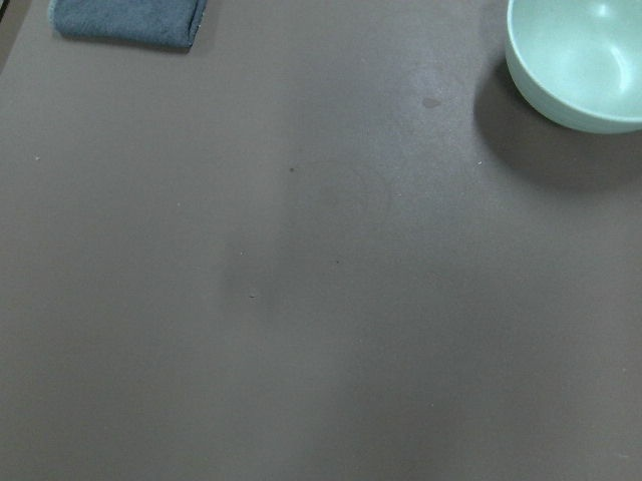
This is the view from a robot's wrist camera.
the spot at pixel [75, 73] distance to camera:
371 mm.
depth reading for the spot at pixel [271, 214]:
328 mm.
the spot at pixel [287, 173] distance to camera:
334 mm.
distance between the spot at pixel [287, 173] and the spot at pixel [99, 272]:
151 mm.
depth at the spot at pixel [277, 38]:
361 mm.
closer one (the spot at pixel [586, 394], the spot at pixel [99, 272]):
The spot at pixel [586, 394].
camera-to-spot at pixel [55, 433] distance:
308 mm.
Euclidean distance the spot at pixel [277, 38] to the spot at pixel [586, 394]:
328 mm.
